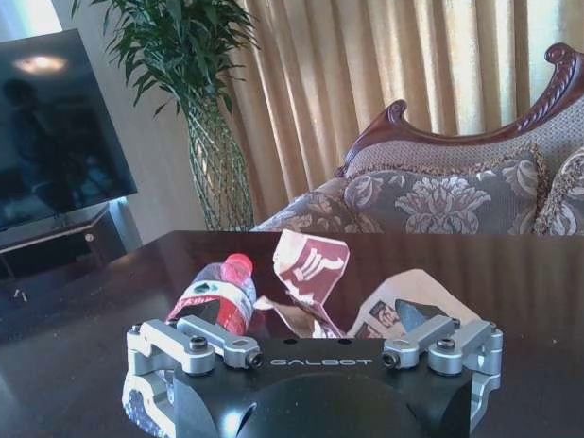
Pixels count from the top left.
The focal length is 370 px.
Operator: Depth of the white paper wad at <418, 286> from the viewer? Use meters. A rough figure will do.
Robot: Around 0.3 meters.
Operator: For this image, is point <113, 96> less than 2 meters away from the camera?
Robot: Nope.
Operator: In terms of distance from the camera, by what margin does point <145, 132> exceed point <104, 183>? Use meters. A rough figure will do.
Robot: Around 0.4 meters.
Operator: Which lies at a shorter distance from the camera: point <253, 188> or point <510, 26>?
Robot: Point <510, 26>.
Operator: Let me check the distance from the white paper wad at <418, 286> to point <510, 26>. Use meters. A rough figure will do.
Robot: Around 1.9 meters.
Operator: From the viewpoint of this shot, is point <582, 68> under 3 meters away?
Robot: Yep.
